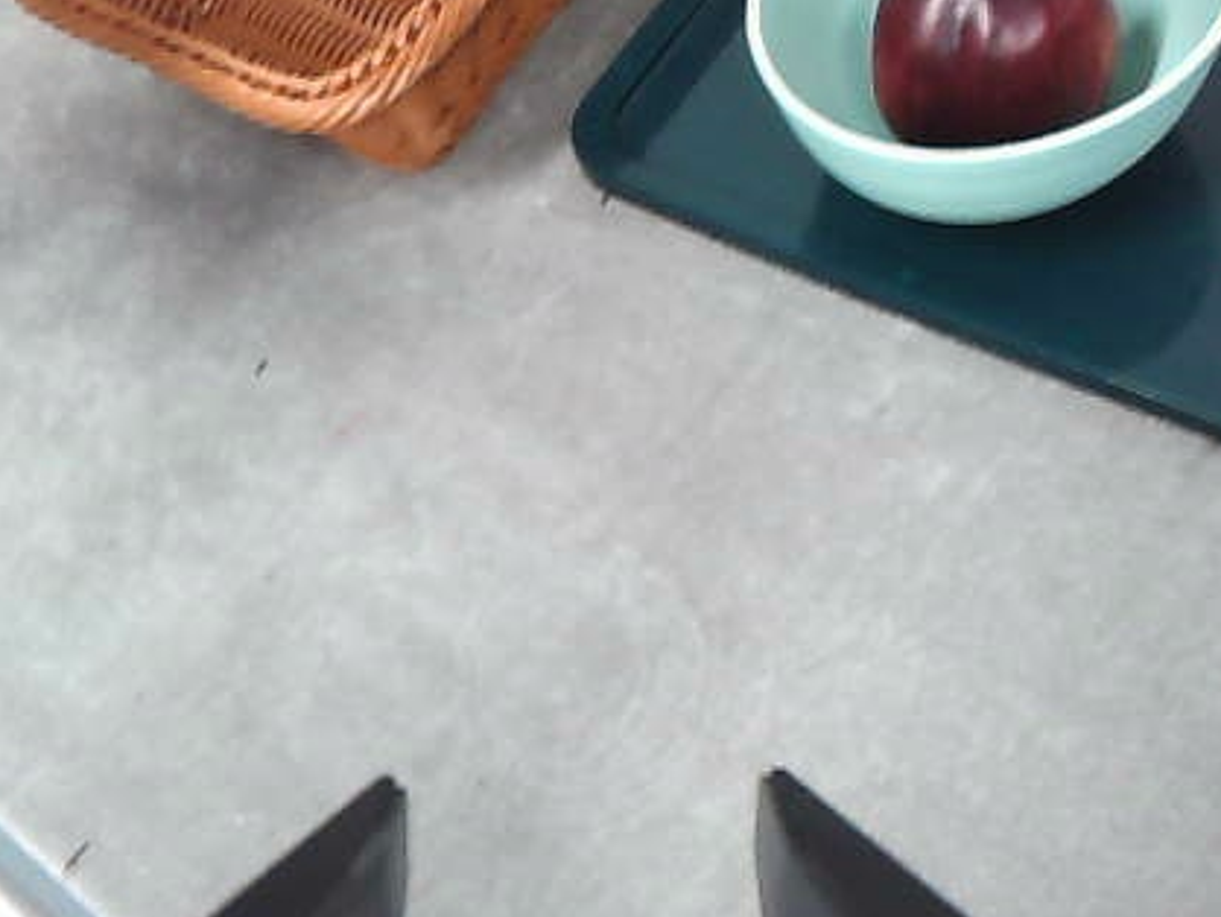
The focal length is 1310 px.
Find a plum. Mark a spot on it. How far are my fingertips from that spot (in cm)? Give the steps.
Where the fingertips would meet: at (586, 817), depth ≈ 12.3 cm
Plum: at (991, 30), depth ≈ 32.3 cm
Forward = object depth - fingertip depth = 32.3 - 12.3 = 20.0 cm
Right of the fingertips ≈ 10.1 cm
Down from the fingertips ≈ -14.5 cm
Distance = sqrt(forward^2 + right^2 + down^2) = sqrt(20.0^2 + 10.1^2 + (-14.5)^2) = 26.7 cm
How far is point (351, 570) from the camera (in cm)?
37.5
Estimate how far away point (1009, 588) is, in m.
0.316
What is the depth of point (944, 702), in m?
0.309
